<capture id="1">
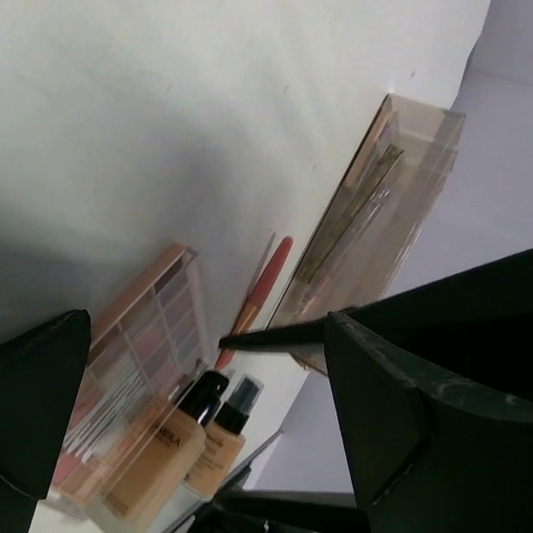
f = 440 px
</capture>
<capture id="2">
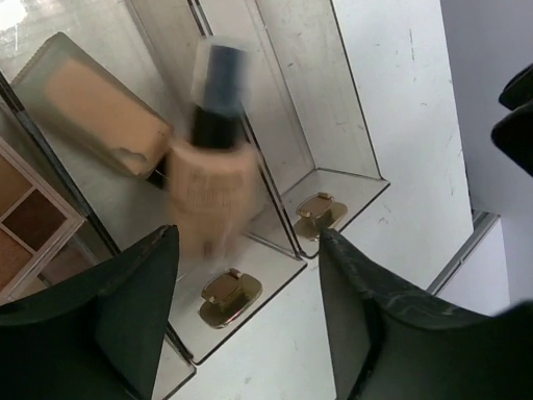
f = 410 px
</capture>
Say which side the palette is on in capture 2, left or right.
left

